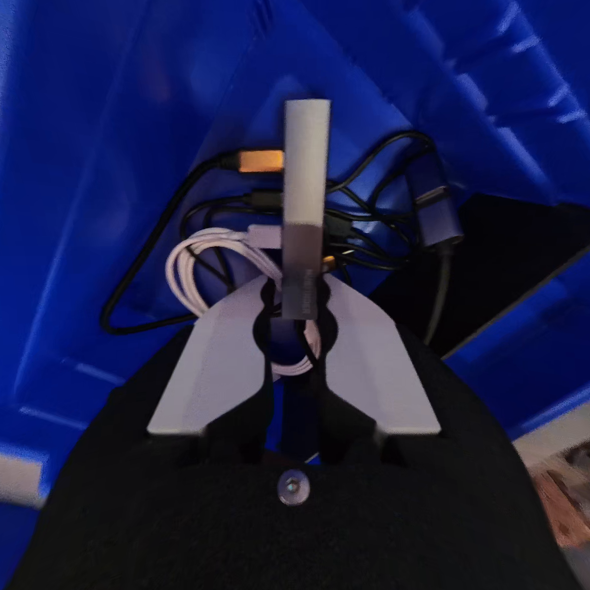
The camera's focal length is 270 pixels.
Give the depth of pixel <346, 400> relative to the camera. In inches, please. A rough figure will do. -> approx. 3in
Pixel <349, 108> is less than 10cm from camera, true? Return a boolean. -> false
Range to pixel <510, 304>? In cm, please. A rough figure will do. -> approx. 10cm
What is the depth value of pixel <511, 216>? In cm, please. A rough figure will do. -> approx. 12cm
